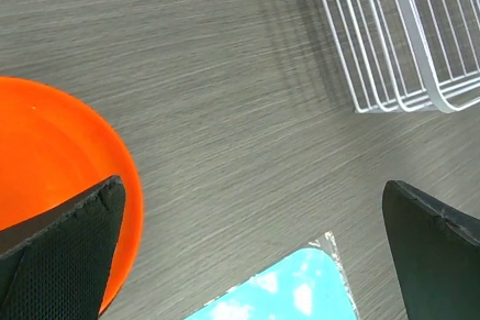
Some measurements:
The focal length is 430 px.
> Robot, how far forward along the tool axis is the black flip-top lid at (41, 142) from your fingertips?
No black flip-top lid in view.
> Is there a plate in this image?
Yes.
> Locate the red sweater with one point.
Not in this picture.
